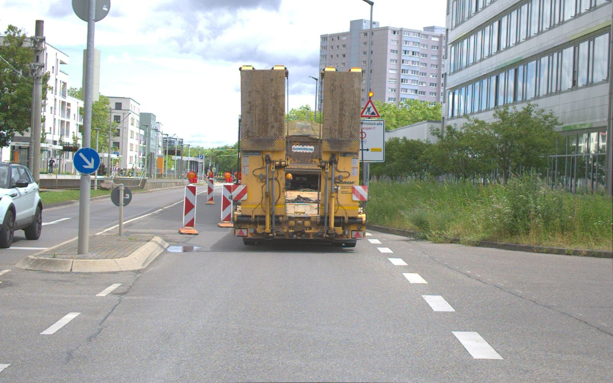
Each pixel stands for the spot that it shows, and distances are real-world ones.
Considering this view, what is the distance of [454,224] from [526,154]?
956 cm

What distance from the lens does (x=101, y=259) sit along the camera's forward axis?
16.6 metres

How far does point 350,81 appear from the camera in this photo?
20148 mm

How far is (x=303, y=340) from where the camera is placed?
1004cm

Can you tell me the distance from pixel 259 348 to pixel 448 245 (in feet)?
49.2

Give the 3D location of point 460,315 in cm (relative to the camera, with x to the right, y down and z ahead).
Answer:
(170, 138, 1193)

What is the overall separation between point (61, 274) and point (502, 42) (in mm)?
54164

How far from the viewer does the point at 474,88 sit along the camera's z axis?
74011mm

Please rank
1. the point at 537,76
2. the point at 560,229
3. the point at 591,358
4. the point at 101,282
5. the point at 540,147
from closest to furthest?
the point at 591,358 < the point at 101,282 < the point at 560,229 < the point at 540,147 < the point at 537,76

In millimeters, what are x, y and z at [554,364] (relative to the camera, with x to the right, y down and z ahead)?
(2059, 1445, 9004)

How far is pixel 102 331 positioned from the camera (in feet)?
34.3

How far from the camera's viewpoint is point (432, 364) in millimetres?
8890

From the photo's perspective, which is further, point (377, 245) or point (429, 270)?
point (377, 245)

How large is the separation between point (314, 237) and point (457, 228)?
558cm

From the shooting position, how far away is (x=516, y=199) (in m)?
25.2

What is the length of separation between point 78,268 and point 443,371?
28.2 ft

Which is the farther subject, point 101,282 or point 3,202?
point 3,202

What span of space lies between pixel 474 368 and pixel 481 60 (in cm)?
6436

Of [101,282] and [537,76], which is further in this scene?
[537,76]

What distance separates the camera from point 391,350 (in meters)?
9.54

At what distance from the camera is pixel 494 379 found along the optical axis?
27.1 feet

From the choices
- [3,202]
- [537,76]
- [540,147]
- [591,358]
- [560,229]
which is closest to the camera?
[591,358]

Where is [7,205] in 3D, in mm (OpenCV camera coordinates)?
(-5592, 326, 20590)
